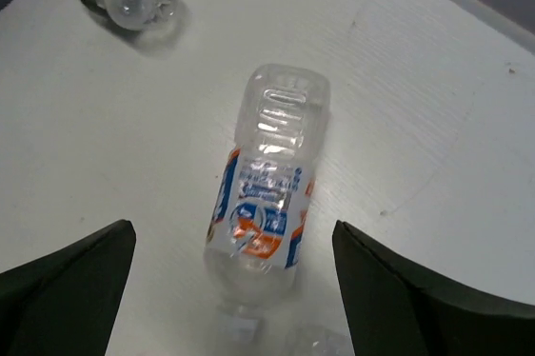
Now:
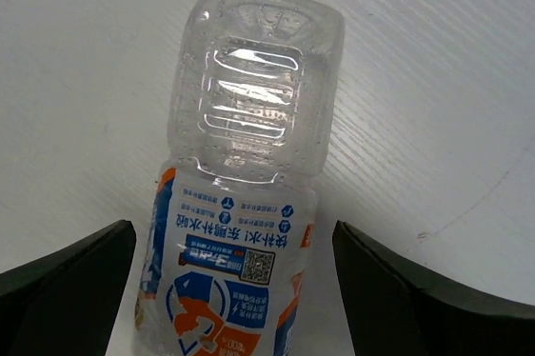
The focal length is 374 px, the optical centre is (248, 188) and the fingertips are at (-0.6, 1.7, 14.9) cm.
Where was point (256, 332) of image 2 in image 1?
[279, 237]
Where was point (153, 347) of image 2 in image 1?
[218, 251]
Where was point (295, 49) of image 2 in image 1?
[304, 96]
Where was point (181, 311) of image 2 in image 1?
[238, 225]
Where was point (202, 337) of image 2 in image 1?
[249, 239]
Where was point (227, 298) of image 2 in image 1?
[264, 217]
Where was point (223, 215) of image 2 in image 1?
[264, 171]
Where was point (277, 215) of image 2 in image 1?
[293, 172]
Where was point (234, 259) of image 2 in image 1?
[269, 195]
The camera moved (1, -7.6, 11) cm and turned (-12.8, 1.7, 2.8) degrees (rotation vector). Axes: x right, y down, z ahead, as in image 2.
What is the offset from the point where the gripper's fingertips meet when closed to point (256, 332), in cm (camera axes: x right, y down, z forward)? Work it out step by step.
Match in image 1: (279, 237)
Lens distortion: small
Corrected for the turn = (279, 237) rotated by (12.8, -1.7, -2.8) degrees = (268, 152)
Shift in y = 152 - 332 = -180 px
Pixels from centre = 152 - 188 = -36 px
Depth = (focal length · move down - pixels from centre · move ahead) / shift = (374 · (-7.6) - (-36) · 11) / (-180) = (-2842.4 - (-396)) / (-180) = -2446.4 / (-180) = 13.6 cm
Right of the camera = (x - centre x) · depth / focal length = (256 - 248) · 13.6 / 374 = 0.3 cm
Down from the camera = (y - centre y) · depth / focal length = (332 - 188) · 13.6 / 374 = 5.2 cm
From the fingertips = (right, down, depth) - fingertips = (0.3, 5.2, 13.6) - (-0.6, 1.7, 14.9) = (0.9, 3.5, -1.3) cm
Is that point where the fingertips would close? maybe
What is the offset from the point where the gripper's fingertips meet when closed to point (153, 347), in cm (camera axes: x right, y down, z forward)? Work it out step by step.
Match in image 1: (218, 251)
Lens distortion: small
Corrected for the turn = (218, 251) rotated by (12.8, -1.7, -2.8) degrees = (208, 169)
Shift in y = 169 - 347 = -178 px
Pixels from centre = 169 - 188 = -19 px
Depth = (focal length · move down - pixels from centre · move ahead) / shift = (374 · (-7.6) - (-19) · 11) / (-178) = (-2842.4 - (-209)) / (-178) = -2633.4 / (-178) = 14.8 cm
Right of the camera = (x - centre x) · depth / focal length = (153 - 248) · 14.8 / 374 = -3.8 cm
Down from the camera = (y - centre y) · depth / focal length = (347 - 188) · 14.8 / 374 = 6.3 cm
From the fingertips = (right, down, depth) - fingertips = (-3.8, 6.3, 14.8) - (-0.6, 1.7, 14.9) = (-3.2, 4.6, -0.1) cm
Is that point where the fingertips would close? no
